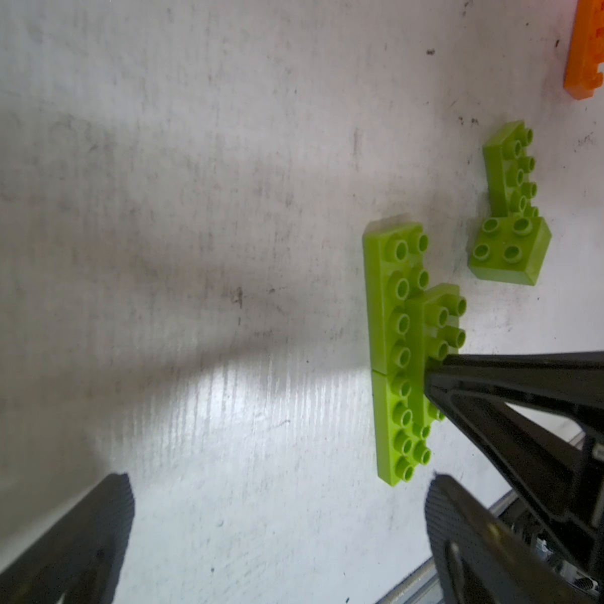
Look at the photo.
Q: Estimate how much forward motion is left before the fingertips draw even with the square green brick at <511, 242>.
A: about 12.2 cm
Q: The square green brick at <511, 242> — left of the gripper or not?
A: no
